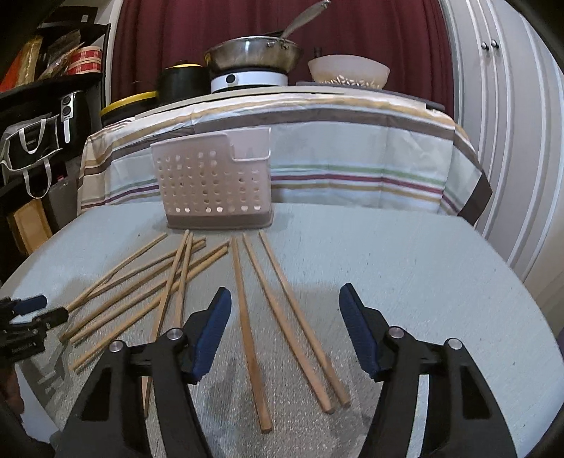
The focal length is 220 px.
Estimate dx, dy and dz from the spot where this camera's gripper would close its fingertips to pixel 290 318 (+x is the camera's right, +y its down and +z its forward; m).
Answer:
(0.005, 0.036, 0.056)

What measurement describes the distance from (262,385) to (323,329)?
0.071 meters

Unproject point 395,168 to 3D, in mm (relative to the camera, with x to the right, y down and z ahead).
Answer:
(251, -157, 421)

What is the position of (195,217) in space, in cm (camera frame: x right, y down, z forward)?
(-14.2, -3.3, 32.5)

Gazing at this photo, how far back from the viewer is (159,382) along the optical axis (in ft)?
0.155

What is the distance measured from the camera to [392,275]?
22.6 cm

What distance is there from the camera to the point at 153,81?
2.600ft

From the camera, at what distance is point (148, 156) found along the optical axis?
50.3 cm

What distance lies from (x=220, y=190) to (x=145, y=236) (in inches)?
6.30

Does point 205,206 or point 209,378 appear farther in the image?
point 205,206

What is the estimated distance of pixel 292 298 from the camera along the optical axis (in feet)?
0.658

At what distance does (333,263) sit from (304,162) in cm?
28.7

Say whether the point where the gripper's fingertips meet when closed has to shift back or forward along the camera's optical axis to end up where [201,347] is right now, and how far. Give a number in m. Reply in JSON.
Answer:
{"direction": "back", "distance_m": 0.059}

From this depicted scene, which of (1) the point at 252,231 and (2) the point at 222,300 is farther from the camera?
(1) the point at 252,231

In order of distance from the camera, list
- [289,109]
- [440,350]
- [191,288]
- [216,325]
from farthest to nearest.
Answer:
[289,109] > [191,288] > [216,325] > [440,350]

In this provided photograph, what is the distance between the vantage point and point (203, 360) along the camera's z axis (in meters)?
0.068

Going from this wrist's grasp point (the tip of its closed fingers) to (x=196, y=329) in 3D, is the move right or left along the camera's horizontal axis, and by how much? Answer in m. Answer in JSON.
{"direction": "left", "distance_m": 0.037}

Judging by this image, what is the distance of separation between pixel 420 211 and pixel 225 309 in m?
0.482

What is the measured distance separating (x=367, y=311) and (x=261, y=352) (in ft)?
0.345

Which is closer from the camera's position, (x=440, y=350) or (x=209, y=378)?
(x=440, y=350)

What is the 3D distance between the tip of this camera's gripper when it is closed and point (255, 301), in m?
0.083

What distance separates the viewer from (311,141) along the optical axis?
1.414ft

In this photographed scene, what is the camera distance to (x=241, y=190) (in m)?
0.304

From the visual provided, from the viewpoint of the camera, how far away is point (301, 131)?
424mm

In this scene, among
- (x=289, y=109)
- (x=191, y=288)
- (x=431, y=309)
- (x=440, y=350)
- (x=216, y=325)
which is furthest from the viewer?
(x=289, y=109)

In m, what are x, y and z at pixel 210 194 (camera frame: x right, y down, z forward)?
(-0.109, -0.065, 0.303)

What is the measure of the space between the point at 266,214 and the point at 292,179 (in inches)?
7.37
